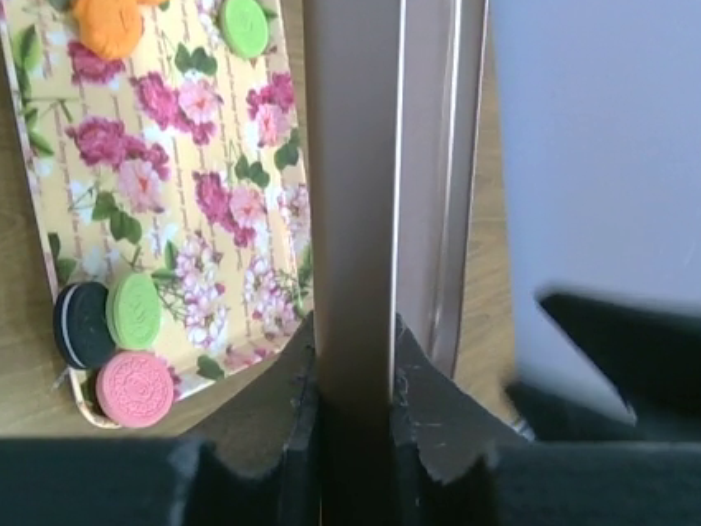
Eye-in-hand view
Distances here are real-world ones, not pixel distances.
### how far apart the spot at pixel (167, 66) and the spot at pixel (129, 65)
About 2.9 centimeters.

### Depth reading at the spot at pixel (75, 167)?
About 35.8 centimeters.

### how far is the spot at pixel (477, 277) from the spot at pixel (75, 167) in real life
About 54.4 centimeters.

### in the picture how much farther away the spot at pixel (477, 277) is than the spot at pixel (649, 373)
About 51.3 centimeters.

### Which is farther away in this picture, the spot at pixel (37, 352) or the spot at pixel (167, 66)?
The spot at pixel (167, 66).

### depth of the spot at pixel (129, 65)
About 38.5 centimeters.

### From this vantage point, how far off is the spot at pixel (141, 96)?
About 39.1 centimeters.

